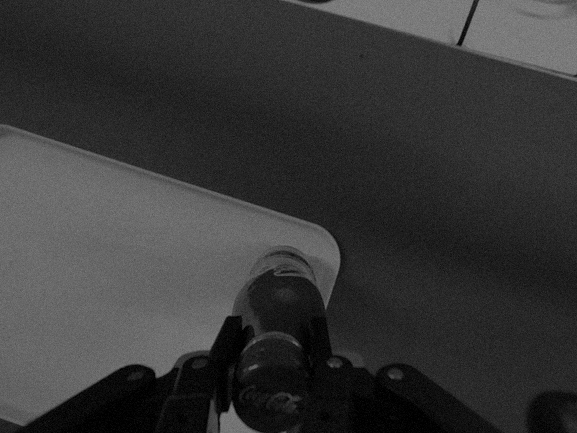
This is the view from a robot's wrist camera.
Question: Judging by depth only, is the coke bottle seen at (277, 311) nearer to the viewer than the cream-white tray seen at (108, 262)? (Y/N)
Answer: Y.

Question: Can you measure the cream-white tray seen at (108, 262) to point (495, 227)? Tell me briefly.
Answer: I get 364 mm.

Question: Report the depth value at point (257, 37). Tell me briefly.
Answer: The depth is 330 mm.

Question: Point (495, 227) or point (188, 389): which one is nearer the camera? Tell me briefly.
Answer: That would be point (188, 389).

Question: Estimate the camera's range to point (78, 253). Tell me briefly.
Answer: Close to 326 mm.

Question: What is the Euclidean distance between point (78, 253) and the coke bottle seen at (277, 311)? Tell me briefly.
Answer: I get 265 mm.

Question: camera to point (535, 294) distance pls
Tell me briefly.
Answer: About 319 mm from the camera.

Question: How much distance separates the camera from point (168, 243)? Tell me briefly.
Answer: 325 mm, roughly.

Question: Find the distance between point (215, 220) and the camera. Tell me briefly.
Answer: That's 325 mm.

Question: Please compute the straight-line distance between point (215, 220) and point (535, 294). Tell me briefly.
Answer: They're about 305 mm apart.

